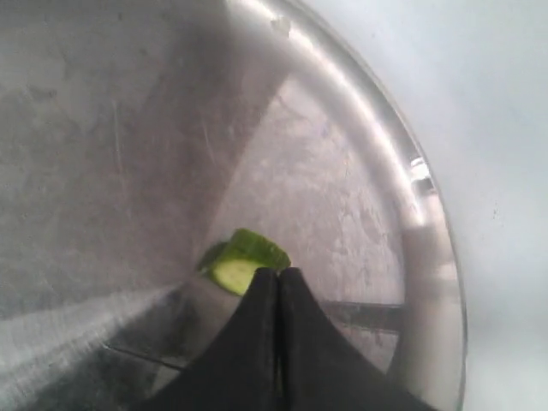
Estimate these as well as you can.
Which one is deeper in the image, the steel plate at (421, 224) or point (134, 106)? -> The steel plate at (421, 224)
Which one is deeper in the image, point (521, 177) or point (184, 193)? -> Point (521, 177)
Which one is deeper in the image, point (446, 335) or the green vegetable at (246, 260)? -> Point (446, 335)
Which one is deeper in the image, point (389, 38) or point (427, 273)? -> Point (389, 38)
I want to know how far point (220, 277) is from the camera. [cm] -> About 15.1 centimeters
